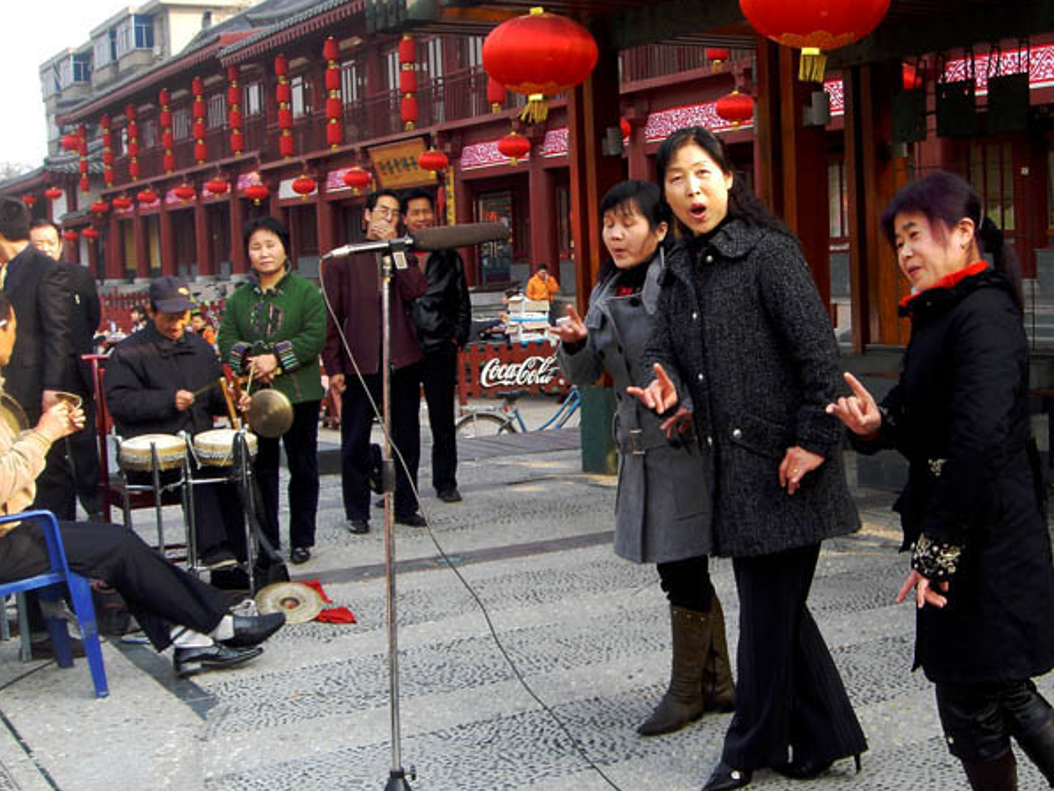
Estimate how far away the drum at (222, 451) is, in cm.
642.6
